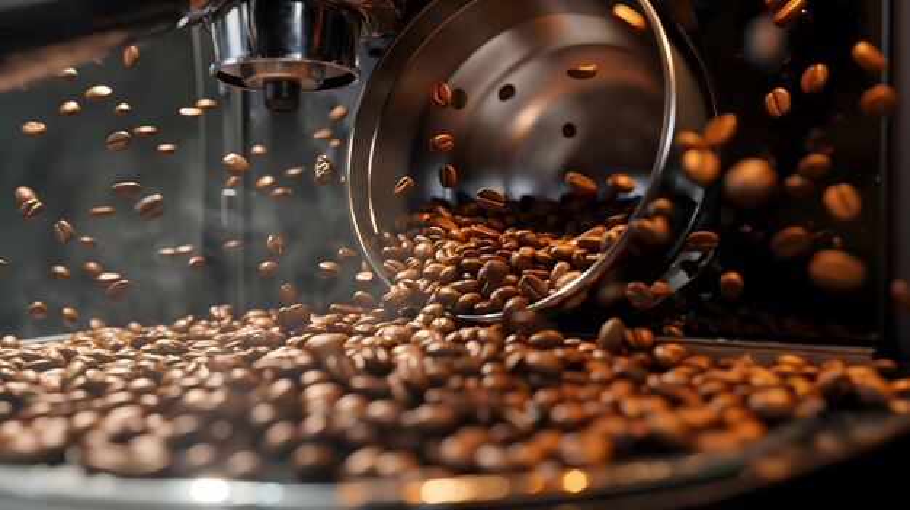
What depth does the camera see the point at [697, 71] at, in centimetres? 27.2
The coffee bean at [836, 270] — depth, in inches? 9.6
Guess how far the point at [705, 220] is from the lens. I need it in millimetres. 272
